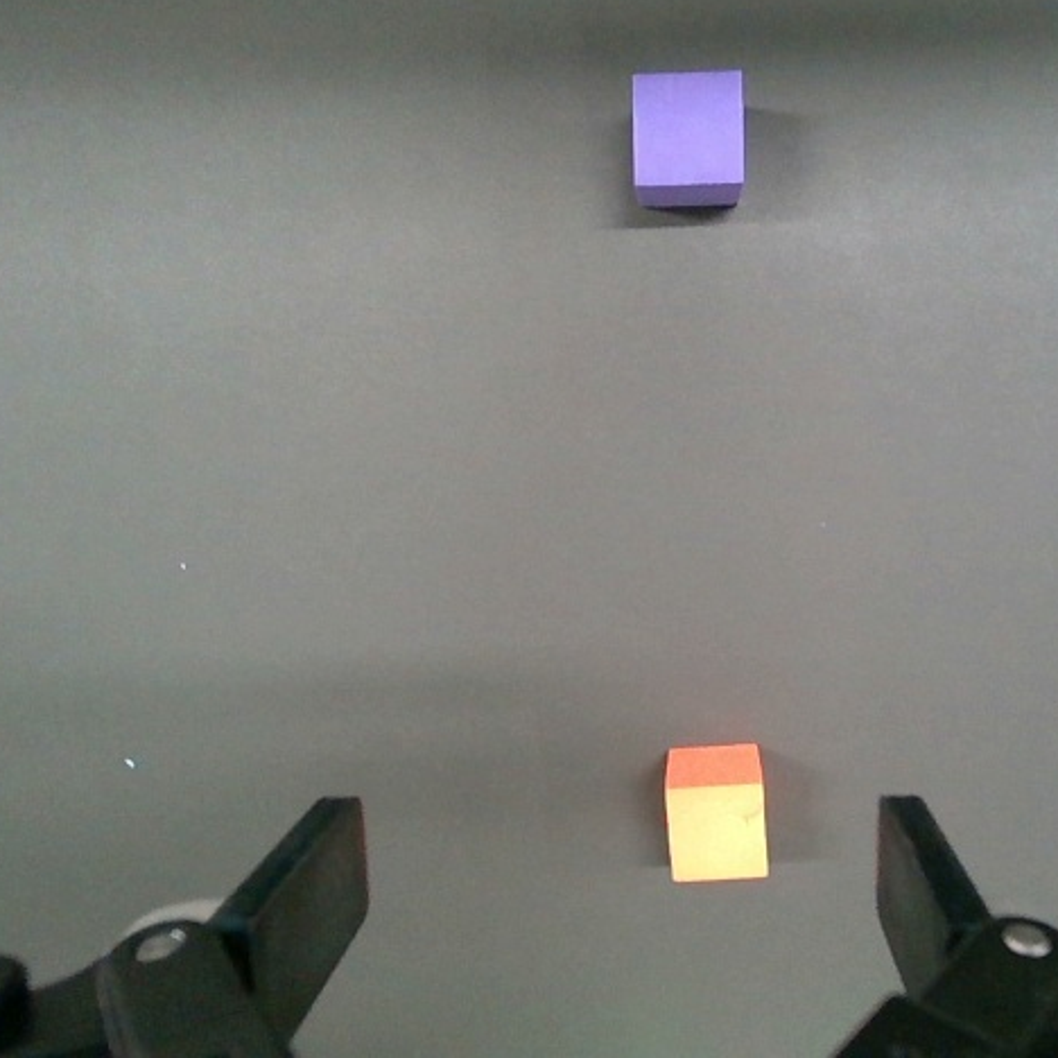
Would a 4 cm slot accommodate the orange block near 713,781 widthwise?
No
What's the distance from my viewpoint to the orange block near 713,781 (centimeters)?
54.7 cm
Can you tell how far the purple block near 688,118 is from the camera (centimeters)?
48.2 cm
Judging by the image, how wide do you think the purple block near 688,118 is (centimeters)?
6.0 cm
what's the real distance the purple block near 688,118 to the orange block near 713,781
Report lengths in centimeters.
39.1 cm
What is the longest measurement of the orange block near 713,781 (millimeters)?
83 mm
